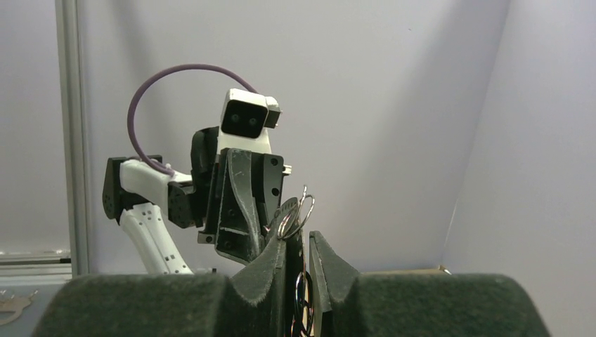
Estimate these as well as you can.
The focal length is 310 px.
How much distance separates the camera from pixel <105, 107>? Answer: About 64.9 centimetres
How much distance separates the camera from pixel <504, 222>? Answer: About 81.4 centimetres
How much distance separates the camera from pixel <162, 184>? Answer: About 44.9 centimetres
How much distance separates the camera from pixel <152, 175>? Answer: About 47.8 centimetres
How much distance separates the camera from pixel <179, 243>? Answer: About 78.3 centimetres
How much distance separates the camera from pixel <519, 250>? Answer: About 76.7 centimetres
